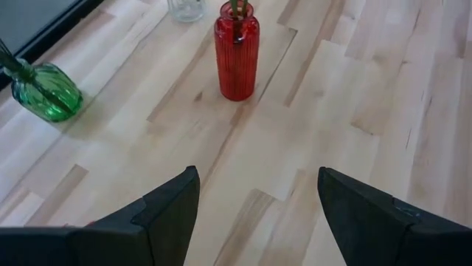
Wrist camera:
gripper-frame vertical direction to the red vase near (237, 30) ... up
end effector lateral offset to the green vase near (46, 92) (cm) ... left 26
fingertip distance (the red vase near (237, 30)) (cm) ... 19
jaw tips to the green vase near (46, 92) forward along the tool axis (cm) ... 21
